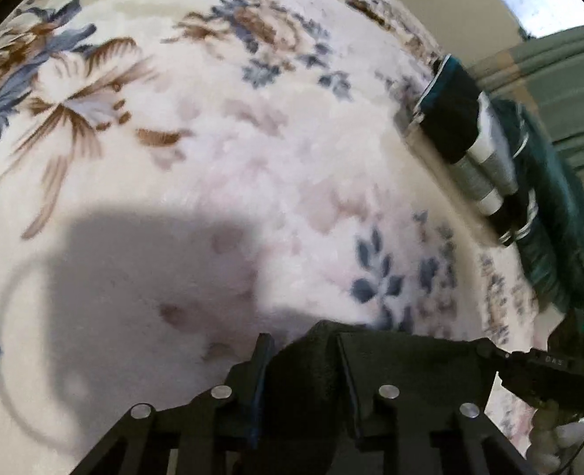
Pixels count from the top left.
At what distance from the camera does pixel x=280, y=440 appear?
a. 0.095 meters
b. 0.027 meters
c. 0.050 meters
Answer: a
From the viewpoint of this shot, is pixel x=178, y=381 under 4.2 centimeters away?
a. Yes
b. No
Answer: b
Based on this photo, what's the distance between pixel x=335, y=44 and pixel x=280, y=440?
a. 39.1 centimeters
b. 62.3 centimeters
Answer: a
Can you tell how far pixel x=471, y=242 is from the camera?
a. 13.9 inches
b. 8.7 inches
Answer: a
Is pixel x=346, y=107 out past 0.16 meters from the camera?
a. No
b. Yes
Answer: b
